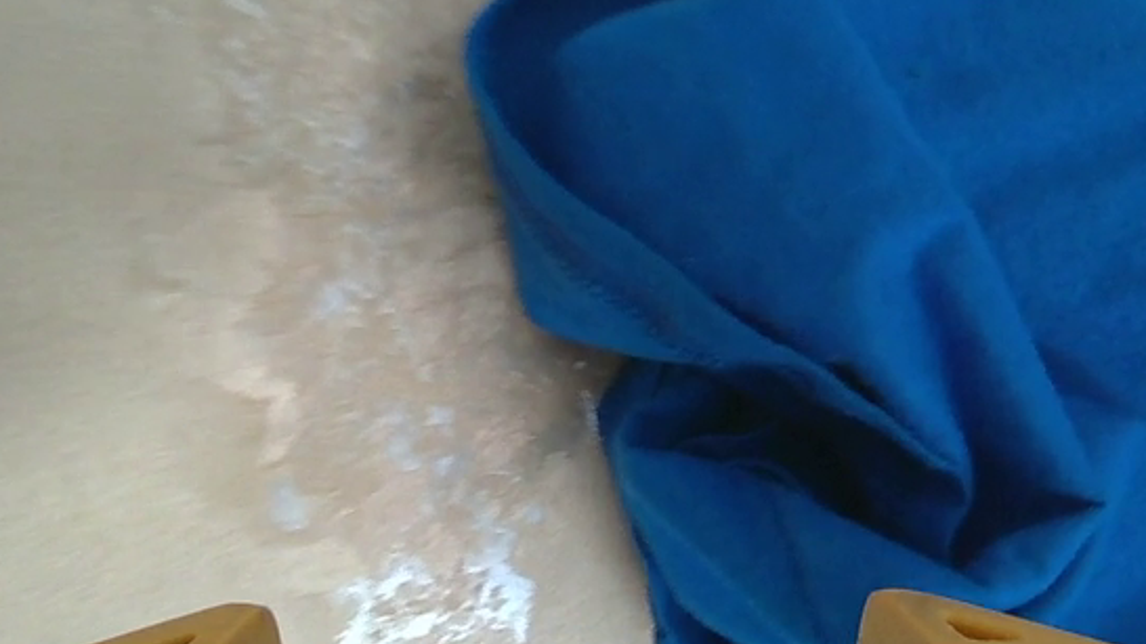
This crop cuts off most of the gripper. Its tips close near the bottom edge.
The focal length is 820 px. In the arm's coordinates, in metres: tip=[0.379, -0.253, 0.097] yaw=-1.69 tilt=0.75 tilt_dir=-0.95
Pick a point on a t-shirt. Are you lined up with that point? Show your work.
T-shirt: at (838, 298)
Spot straight below the gripper: (336, 520)
Offset right in the image ≈ 0.057 m
Offset up in the image ≈ 0.041 m
Image right, in the arm's axes = (cos(yaw), sin(yaw)) = (cos(-1.69), sin(-1.69)) = (-0.119, -0.993)
Image up, in the arm's axes = (-sin(yaw), cos(yaw)) = (0.993, -0.119)
Move = offset right · image right + offset up · image up = 0.057 · (-0.119, -0.993) + 0.041 · (0.993, -0.119) = (0.034, -0.061) m
New position = tip + move = (0.379, -0.253) + (0.034, -0.061) = (0.413, -0.314) m
Distance to move = √(0.034² + (-0.061)²) = 0.070 m
Lined up (within 0.02 m)? 0.070 ≥ 0.02, so no
